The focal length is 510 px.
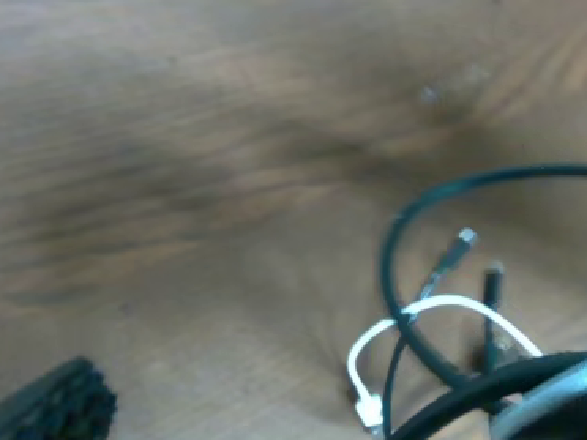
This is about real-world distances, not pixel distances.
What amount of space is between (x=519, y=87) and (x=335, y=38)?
17.3 cm

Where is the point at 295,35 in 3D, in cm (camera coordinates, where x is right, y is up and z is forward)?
(0.2, 14.0, 38.5)

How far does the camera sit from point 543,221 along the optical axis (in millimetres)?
386

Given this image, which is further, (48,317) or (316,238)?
(316,238)

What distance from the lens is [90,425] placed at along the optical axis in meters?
0.092

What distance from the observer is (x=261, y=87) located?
35.9 centimetres

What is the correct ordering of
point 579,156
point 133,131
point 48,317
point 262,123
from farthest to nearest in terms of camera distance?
point 579,156
point 262,123
point 133,131
point 48,317

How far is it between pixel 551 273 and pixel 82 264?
31.7cm

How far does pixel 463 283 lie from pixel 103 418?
0.954ft

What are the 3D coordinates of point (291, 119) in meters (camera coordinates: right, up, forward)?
(-0.001, 0.070, 0.356)

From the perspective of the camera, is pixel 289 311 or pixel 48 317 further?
pixel 289 311

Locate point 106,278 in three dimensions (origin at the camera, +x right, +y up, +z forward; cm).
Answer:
(-10.1, -3.1, 28.4)

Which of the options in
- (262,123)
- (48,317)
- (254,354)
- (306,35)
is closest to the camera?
(48,317)

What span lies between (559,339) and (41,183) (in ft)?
1.143

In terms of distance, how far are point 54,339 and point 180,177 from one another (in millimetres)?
113

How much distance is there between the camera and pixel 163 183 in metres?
0.313

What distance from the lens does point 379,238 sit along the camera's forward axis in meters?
0.340

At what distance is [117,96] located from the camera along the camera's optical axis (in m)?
0.326

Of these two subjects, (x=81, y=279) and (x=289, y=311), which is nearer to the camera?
(x=81, y=279)

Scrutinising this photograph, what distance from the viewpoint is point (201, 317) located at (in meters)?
0.290

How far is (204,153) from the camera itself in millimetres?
327

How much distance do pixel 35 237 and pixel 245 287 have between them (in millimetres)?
116

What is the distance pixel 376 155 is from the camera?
365 mm
